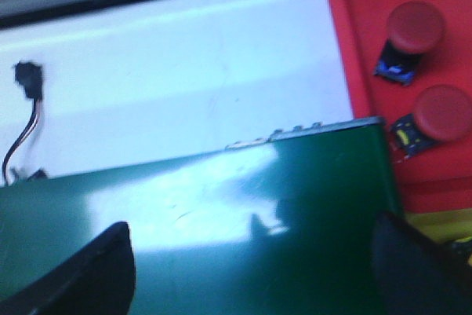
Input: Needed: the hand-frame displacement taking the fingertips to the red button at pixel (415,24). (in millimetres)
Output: 113 millimeters right, 53 millimeters up, 176 millimeters forward.
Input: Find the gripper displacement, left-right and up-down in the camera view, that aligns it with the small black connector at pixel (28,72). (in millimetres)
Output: 213 millimeters left, 3 millimeters up.
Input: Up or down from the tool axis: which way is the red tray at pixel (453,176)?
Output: Down.
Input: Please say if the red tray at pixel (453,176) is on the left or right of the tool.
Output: Right.
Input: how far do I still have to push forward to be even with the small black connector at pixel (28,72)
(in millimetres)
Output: 277 millimeters.
